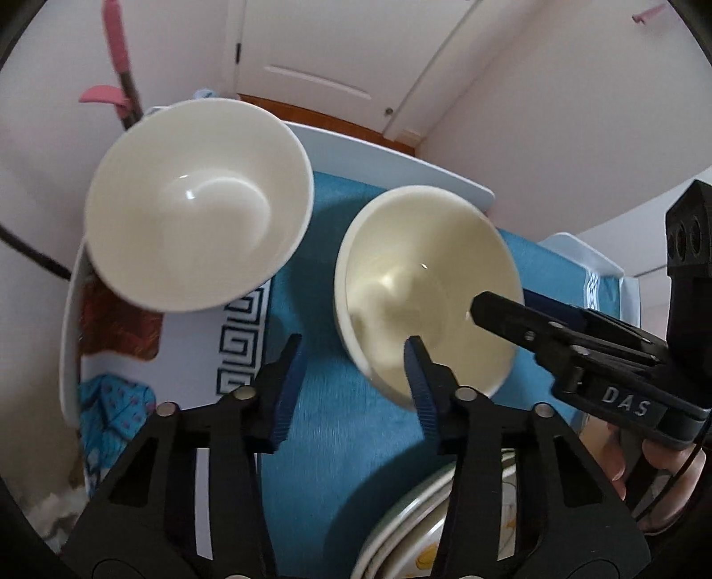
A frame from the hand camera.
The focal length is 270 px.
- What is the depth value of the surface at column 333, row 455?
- 12.6 centimetres
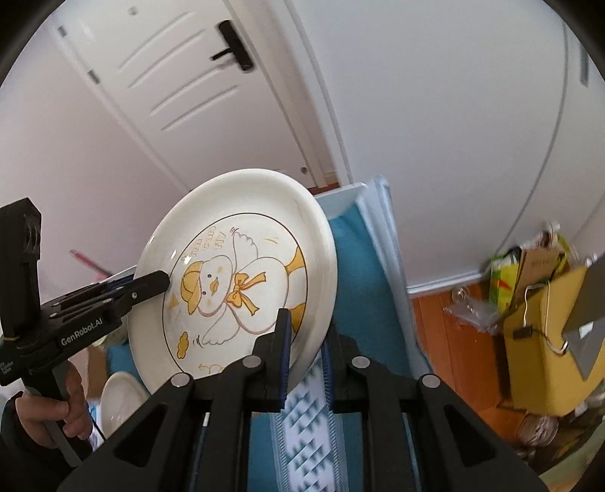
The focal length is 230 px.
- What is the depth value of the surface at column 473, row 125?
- 29.4 centimetres
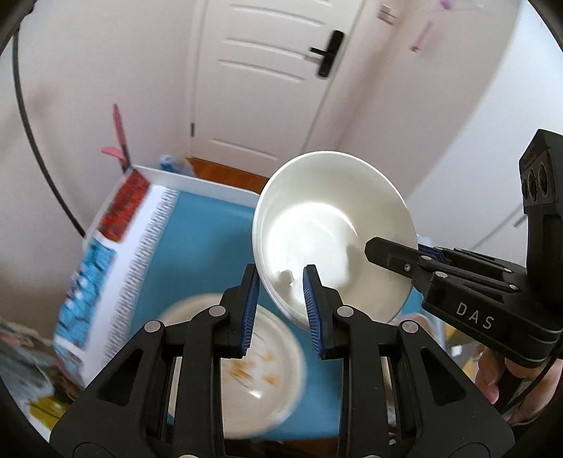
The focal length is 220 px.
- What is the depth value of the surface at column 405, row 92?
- 60.0 centimetres
